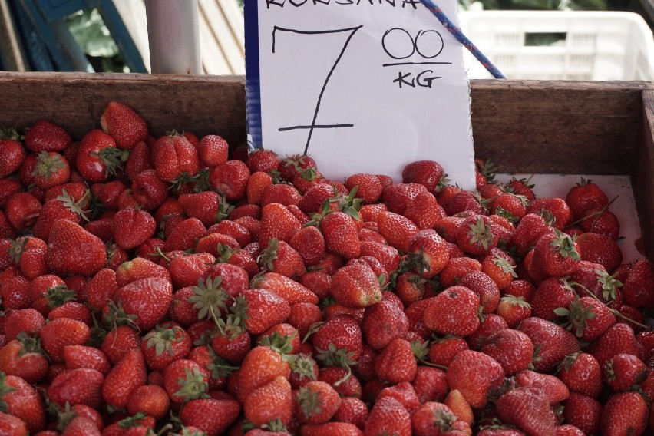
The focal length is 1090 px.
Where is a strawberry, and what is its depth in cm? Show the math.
Pixel: (144, 301)
Edges: (117, 309), (172, 292)
Apparent size = sqrt((172 - 117)^2 + (309 - 292)^2) = 58 px
Real size ≈ 3.9 cm
Distance from the camera = focal length * real size / apparent size = 1090 * 3.9 / 58 = 73.3 cm
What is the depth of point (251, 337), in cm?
74.3
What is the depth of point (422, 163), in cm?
93.5
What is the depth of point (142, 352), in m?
0.731
